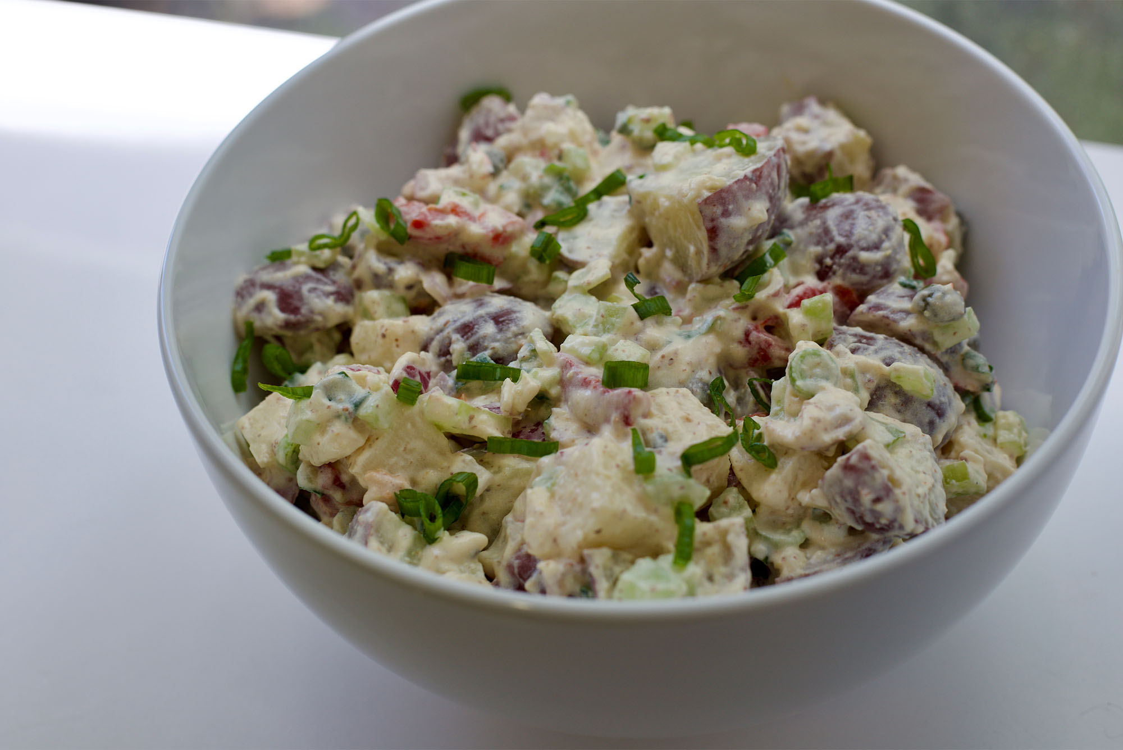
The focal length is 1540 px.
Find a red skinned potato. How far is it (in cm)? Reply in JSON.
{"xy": [710, 203], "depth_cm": 29.9}
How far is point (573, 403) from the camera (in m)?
0.286
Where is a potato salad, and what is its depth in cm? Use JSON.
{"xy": [630, 357], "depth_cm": 29.2}
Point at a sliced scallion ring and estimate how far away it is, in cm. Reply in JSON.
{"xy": [521, 447], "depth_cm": 28.2}
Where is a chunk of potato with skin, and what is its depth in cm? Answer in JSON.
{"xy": [594, 503], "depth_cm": 25.7}
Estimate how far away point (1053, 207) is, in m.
0.316
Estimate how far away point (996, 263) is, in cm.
33.4
